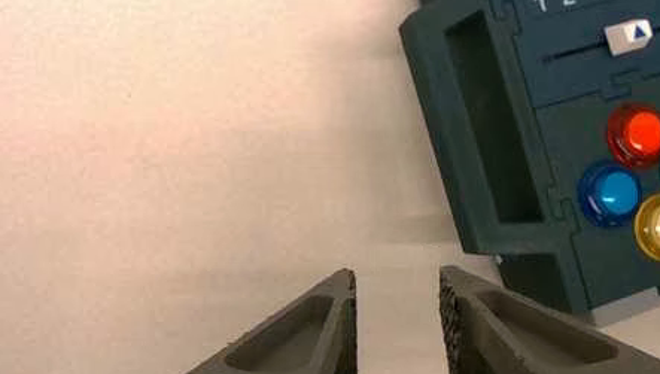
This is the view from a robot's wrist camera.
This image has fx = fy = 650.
Query: If you stretched a string from pixel (452, 23) straight to pixel (435, 242), how long would it be? A rough figure will do.
Result: 5 in
Query: If you stretched a string from pixel (507, 72) straight to pixel (210, 3), how long would it be? A rough figure will do.
Result: 7 in
Query: If you stretched a string from pixel (630, 5) straight to pixel (312, 169), how long would it be? A rough figure will do.
Result: 7 in
Query: If I'm looking through this camera, how far away is pixel (210, 3)? A rough figure will do.
Result: 15 in
Query: Which is the more distant of pixel (452, 23) and pixel (312, 169)?
Result: Pixel (312, 169)
